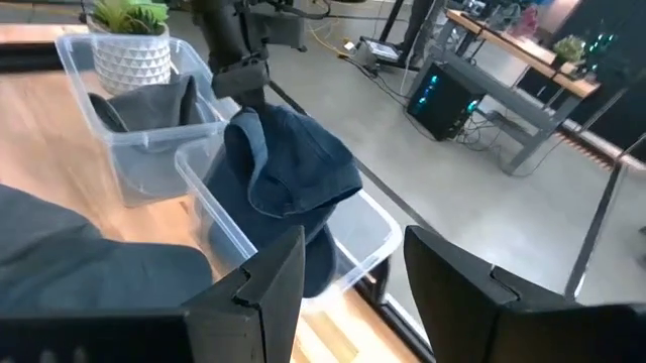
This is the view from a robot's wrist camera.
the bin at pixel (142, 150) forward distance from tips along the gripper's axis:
11.6 in.
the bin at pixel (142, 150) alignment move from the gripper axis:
9.5 in to the left, 1.9 in down.
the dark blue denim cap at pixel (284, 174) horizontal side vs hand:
Left.
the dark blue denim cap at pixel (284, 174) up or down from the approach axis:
Down.
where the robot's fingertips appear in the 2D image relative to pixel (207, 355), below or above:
Above.
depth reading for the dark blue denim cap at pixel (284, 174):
17.1 in.
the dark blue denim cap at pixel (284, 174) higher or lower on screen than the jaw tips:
Higher.
